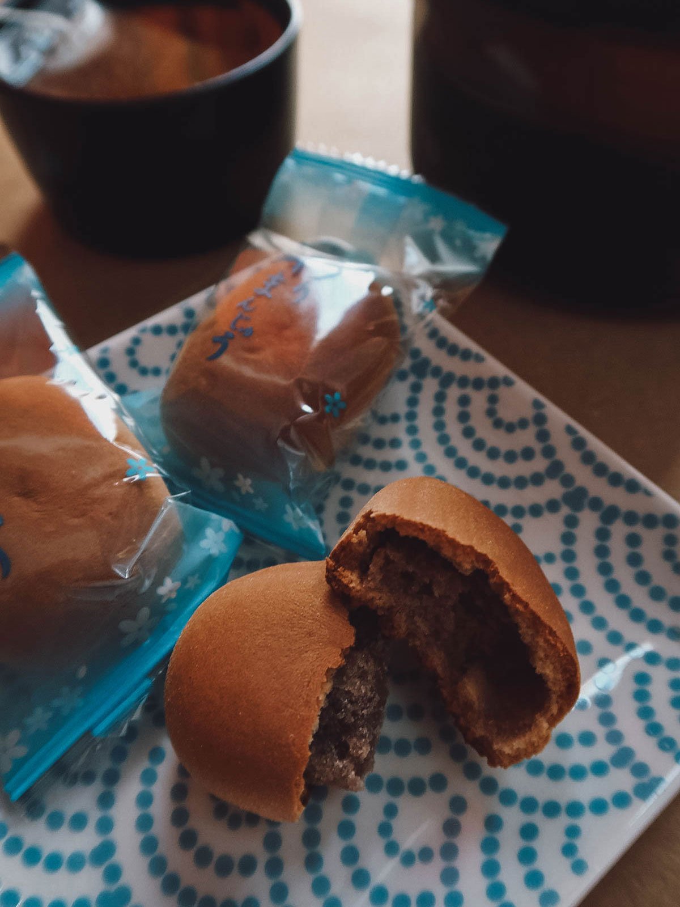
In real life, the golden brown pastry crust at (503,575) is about 1.9 in long.
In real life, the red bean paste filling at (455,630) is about 1.8 in long.
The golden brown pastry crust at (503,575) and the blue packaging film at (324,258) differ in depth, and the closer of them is the golden brown pastry crust.
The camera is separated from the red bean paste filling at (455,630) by 7.9 in.
